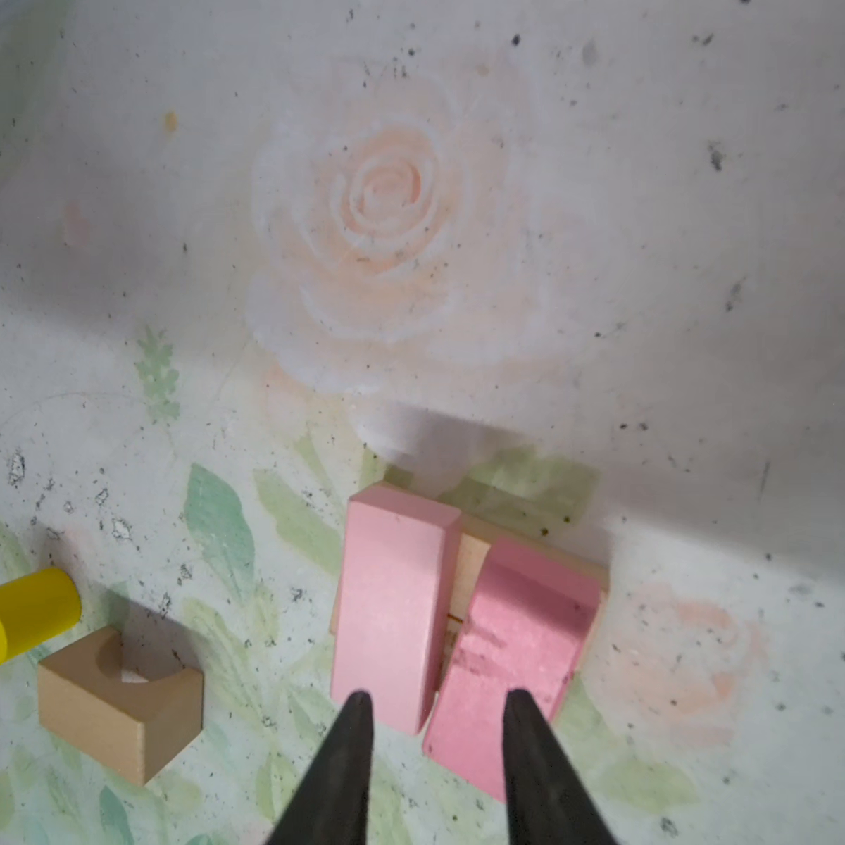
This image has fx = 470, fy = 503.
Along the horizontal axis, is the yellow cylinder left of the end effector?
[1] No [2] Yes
[2] Yes
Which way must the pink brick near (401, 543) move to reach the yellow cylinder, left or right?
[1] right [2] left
[2] left
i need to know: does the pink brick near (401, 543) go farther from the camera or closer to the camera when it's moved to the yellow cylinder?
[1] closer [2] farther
[2] farther
